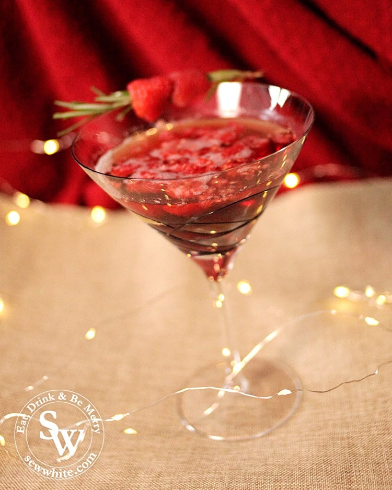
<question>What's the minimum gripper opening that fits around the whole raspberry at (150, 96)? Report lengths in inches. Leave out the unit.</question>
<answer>0.9</answer>
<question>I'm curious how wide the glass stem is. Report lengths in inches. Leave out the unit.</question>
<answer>0.3</answer>
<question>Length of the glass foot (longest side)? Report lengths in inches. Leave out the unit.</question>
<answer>2.5</answer>
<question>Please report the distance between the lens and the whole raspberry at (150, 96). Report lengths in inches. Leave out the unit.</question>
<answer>16.5</answer>
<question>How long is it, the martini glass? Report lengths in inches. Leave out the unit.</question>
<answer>6.7</answer>
